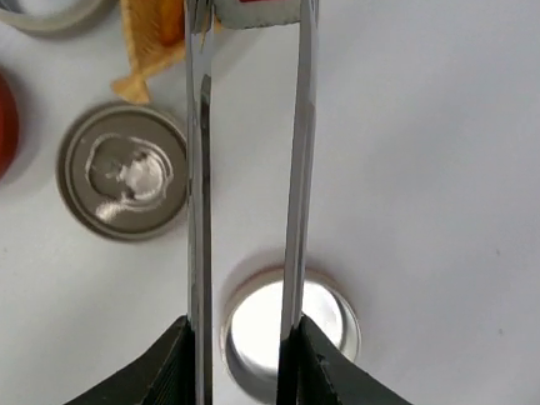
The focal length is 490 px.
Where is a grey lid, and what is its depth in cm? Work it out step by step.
Location: (121, 171)
Edge pixels: (58, 171), (186, 171)
Size in pixels = 186 − 58 = 128 px
Physical size ≈ 10.5 cm
Depth = focal length × physical size / size in pixels = 490 × 10.5 / 128 = 40.2 cm
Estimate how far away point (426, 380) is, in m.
0.456
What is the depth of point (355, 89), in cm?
41.2
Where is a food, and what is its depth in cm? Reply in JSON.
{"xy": [171, 4], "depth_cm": 36.4}
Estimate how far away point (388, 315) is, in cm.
44.4
